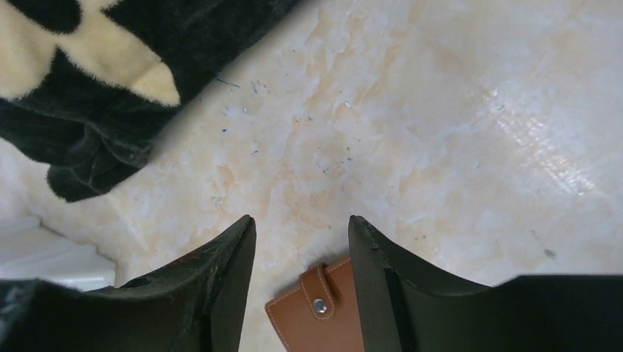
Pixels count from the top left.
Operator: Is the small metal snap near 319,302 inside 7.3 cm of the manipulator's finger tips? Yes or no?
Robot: No.
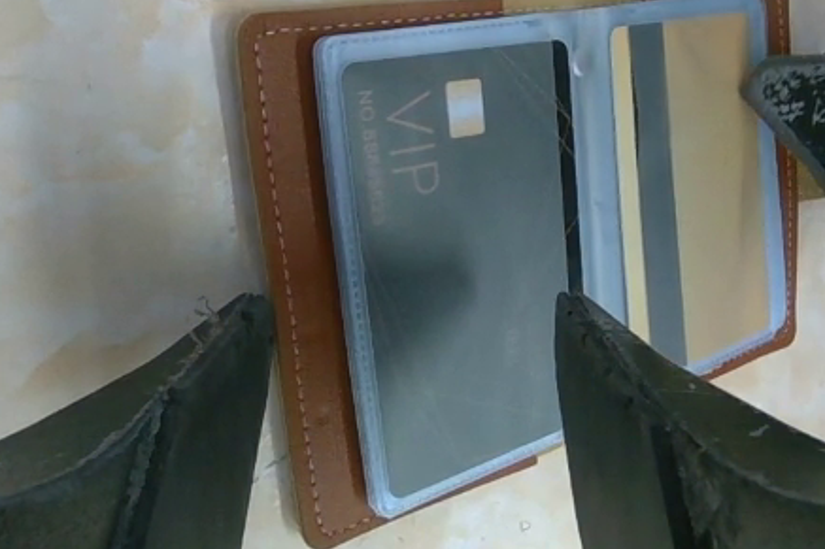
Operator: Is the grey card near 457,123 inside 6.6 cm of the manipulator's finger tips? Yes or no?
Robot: Yes.
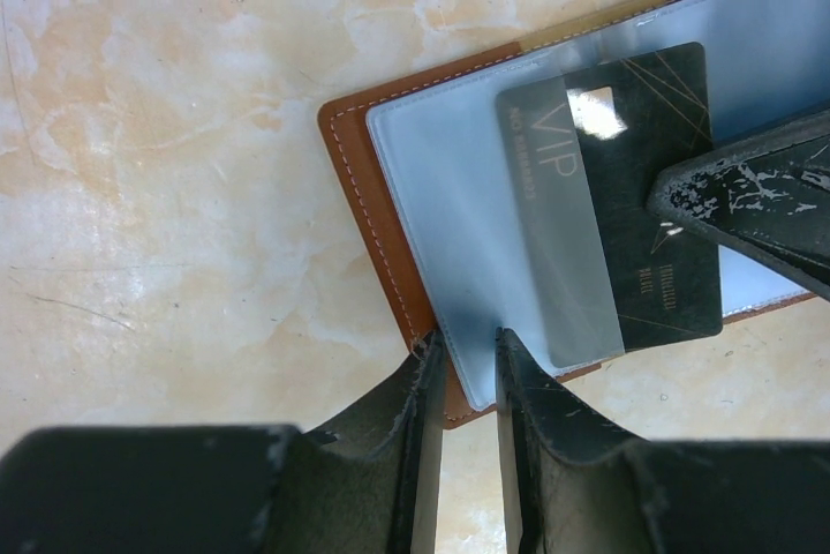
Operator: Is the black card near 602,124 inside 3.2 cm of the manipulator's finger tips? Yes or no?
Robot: No.
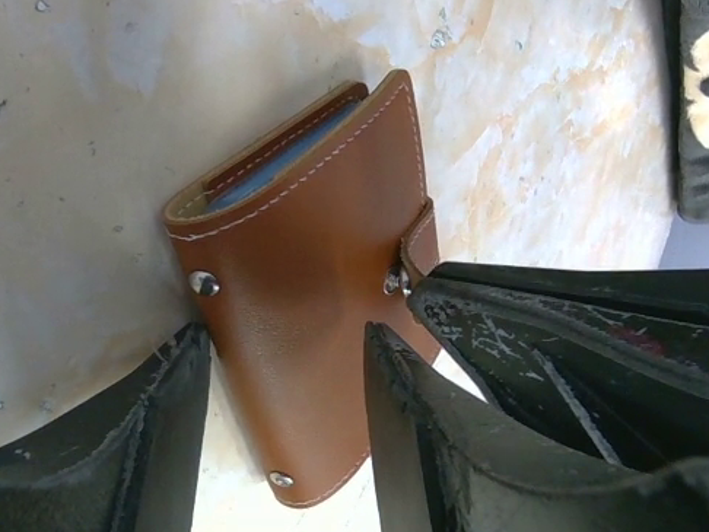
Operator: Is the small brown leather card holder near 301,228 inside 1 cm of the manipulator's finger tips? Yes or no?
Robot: No.
